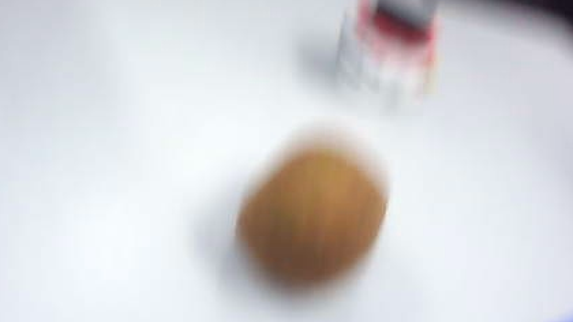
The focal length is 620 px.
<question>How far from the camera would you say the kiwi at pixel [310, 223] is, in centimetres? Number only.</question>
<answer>22.4</answer>
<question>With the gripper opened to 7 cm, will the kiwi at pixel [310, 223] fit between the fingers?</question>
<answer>Yes</answer>
